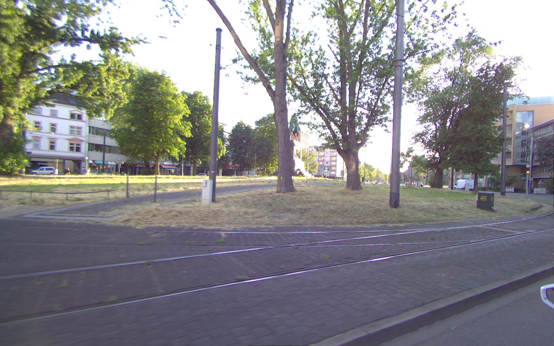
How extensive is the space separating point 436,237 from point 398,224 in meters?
1.41

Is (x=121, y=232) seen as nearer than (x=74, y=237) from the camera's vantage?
No

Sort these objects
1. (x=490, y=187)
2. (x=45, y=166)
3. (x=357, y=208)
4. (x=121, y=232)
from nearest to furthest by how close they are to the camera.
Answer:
(x=121, y=232) → (x=357, y=208) → (x=45, y=166) → (x=490, y=187)

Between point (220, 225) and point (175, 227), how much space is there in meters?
1.23

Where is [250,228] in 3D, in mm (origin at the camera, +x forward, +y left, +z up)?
(8212, 836, -1487)

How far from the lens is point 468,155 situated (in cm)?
3254

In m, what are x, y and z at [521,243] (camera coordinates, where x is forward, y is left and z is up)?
(8.02, -6.84, -1.86)

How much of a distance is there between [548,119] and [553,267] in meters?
95.1

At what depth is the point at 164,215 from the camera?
8768 millimetres

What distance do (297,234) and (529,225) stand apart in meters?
10.7

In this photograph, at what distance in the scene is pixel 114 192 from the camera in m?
15.0

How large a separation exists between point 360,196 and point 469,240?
876cm

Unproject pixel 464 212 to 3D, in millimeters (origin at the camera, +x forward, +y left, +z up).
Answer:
(14017, -9142, -1753)

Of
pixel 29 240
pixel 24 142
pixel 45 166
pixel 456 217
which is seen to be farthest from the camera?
pixel 45 166

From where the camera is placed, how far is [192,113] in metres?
48.6

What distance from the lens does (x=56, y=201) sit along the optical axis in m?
10.8

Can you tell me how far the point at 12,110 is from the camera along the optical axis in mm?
21625

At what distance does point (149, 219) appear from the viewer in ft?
27.9

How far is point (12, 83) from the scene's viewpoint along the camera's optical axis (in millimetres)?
20564

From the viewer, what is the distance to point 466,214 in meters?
13.4

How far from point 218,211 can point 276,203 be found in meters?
2.60

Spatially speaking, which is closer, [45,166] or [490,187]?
[45,166]

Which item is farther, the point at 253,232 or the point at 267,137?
the point at 267,137
